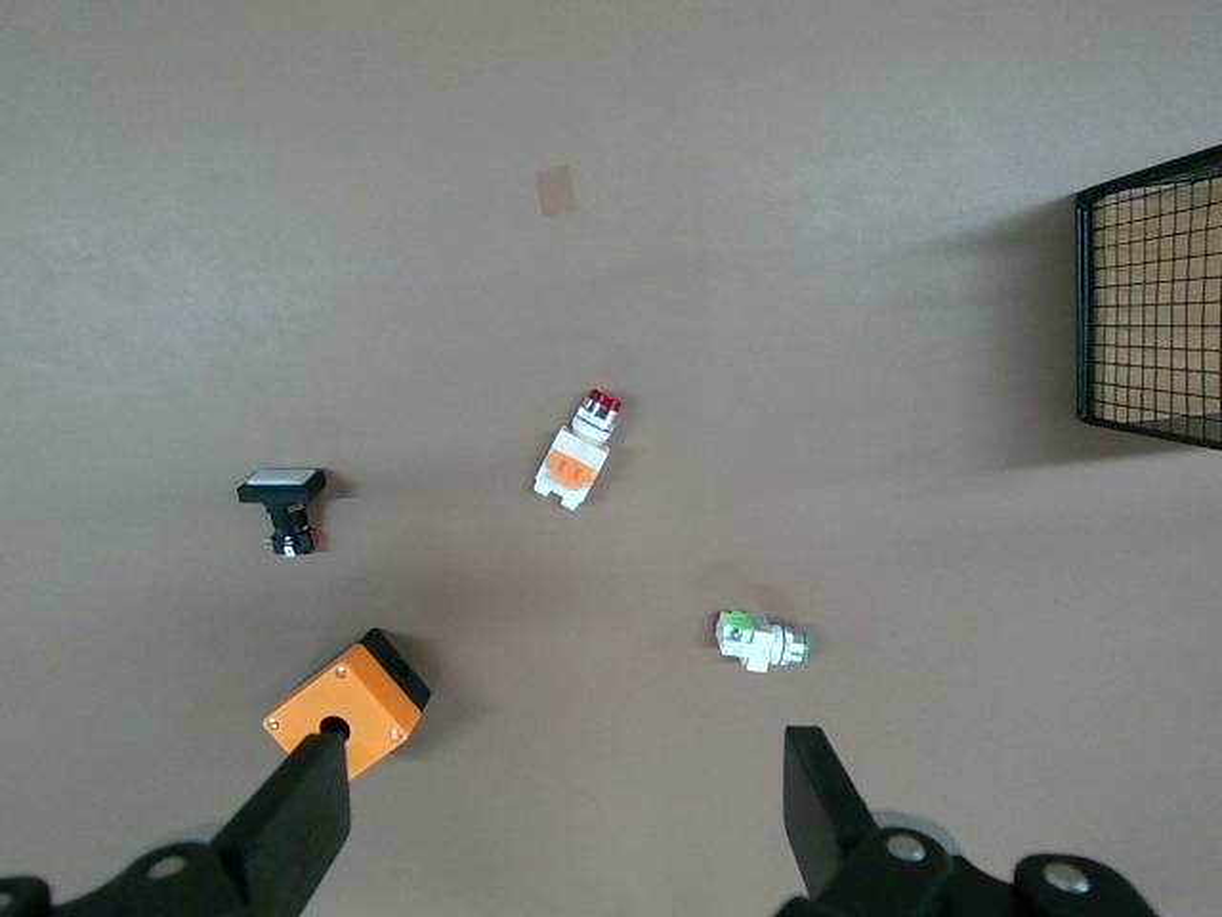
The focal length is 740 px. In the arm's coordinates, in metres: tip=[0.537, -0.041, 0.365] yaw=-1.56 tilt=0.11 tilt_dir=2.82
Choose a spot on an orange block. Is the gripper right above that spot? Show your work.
Orange block: pixel (367, 696)
Where the gripper would land: (621, 453)
Error right in the image ≈ -0.175 m
Error up in the image ≈ -0.155 m
Image right, in the arm's axes = (cos(yaw), sin(yaw)) = (cos(-1.56), sin(-1.56)) = (0.011, -1.000)
Image up, in the arm's axes = (-sin(yaw), cos(yaw)) = (1.000, 0.011)
Move = error right × image right + error up × image up = -0.175 × (0.011, -1.000) + (-0.155) × (1.000, 0.011) = (-0.157, 0.173) m
New position = tip + move = (0.537, -0.041) + (-0.157, 0.173) = (0.380, 0.132) m
Distance to move = √((-0.157)² + 0.173²) = 0.234 m
Lined up (within 0.02 m)? 0.234 ≥ 0.02, so no
